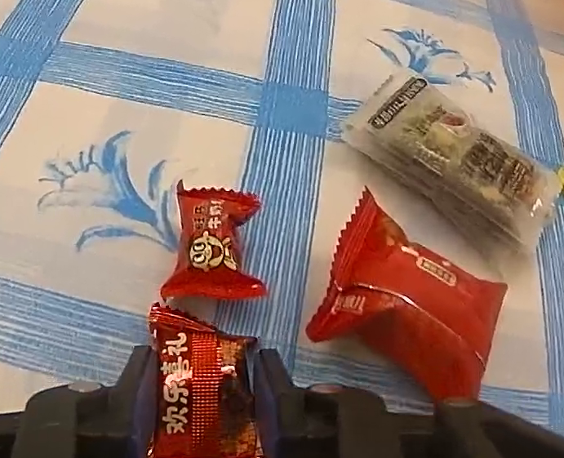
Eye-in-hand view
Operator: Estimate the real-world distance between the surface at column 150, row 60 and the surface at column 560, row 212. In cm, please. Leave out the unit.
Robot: 19.1
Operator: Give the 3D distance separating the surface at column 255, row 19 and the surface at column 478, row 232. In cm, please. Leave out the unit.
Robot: 14.4
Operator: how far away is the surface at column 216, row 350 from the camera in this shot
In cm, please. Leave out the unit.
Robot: 15.6
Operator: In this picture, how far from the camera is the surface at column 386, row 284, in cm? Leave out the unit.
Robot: 17.7
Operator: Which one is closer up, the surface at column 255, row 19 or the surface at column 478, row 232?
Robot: surface at column 478, row 232
